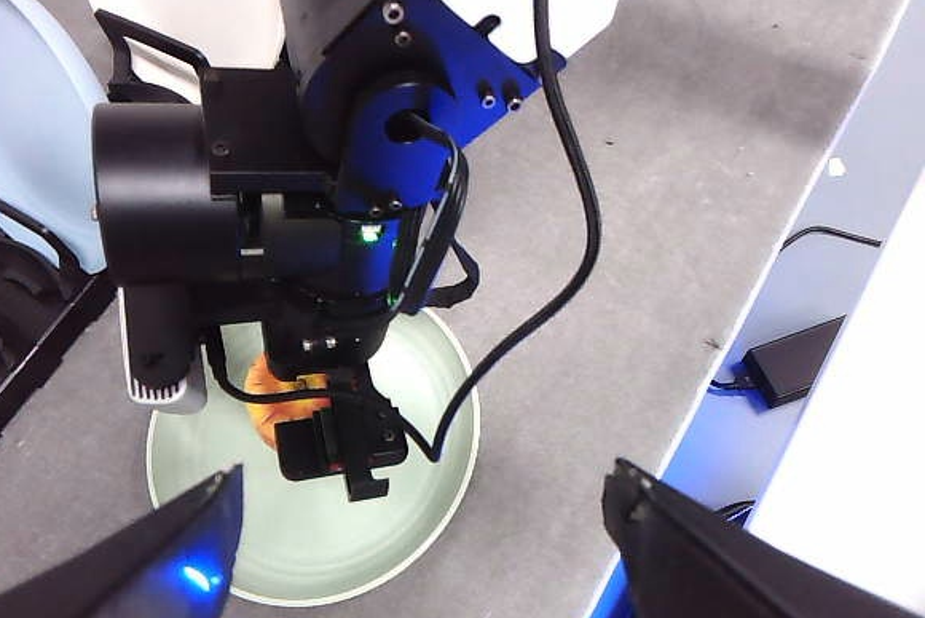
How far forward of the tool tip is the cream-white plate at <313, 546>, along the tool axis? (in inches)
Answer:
9.2 inches
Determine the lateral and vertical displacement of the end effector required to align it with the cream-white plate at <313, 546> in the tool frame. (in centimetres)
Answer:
left 6.5 centimetres, down 18.5 centimetres
